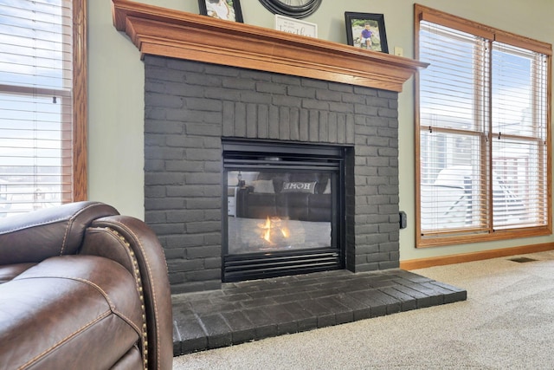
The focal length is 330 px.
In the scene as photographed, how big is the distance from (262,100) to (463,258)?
2.26 m

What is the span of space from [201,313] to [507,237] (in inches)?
119

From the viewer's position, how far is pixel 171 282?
74.1 inches

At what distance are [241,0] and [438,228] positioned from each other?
2349mm

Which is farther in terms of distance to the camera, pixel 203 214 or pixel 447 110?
pixel 447 110

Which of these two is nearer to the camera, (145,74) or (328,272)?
(145,74)

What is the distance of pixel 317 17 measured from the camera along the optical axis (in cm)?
232

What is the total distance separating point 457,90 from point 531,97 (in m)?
1.13

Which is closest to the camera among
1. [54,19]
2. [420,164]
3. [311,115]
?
[54,19]

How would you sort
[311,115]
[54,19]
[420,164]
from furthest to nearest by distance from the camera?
[420,164]
[311,115]
[54,19]

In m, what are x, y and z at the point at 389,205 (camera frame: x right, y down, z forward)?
(0.86, 0.16, 2.52)

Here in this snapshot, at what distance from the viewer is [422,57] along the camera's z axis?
2.75 m

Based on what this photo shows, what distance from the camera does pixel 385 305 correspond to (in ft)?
5.86

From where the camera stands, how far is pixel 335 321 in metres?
1.66

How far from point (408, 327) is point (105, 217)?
4.80 feet

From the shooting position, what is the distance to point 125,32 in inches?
73.0

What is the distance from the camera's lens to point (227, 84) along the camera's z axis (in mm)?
2010

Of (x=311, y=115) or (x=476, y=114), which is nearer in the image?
(x=311, y=115)

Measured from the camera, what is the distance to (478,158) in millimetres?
3035

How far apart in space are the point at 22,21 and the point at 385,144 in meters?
2.34

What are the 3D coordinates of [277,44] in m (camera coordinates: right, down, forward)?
(0.00, -0.86, 2.02)

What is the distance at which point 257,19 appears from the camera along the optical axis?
2.16 meters

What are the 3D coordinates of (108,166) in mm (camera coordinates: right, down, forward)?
(-943, -102, 1846)
